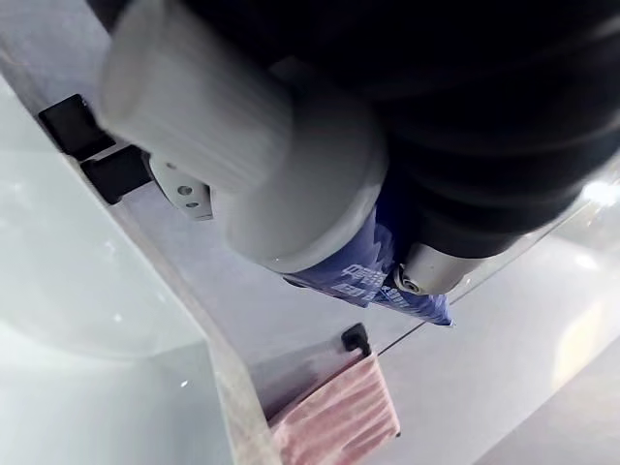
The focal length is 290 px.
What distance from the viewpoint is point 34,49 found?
29.0 centimetres

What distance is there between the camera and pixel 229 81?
0.176 ft

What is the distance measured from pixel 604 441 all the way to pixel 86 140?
144.2cm

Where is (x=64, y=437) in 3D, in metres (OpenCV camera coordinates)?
(-0.182, 0.140, 0.209)

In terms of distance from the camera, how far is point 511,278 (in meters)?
0.82

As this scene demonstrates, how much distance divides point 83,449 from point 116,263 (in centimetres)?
15.2

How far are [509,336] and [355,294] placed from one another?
1.01m

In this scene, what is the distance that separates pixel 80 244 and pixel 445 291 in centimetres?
30.6

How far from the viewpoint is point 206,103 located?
5.3 cm

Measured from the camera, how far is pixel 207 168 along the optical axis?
6.0 centimetres

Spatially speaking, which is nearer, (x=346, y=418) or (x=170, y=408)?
(x=170, y=408)

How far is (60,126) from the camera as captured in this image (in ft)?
0.84

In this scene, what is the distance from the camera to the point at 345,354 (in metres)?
0.66

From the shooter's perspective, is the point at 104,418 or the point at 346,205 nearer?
the point at 346,205

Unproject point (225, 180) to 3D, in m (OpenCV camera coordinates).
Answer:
(-0.020, -0.013, 0.063)

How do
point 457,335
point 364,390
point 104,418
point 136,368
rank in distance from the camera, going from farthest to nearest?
point 457,335 → point 364,390 → point 136,368 → point 104,418

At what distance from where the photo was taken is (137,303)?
0.30 meters

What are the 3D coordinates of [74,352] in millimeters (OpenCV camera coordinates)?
(-218, 98, 263)

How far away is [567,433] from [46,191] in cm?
140.2

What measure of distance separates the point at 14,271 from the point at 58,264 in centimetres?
2.9

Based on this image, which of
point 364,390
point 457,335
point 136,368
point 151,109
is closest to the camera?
point 151,109

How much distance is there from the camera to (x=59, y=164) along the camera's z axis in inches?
9.62
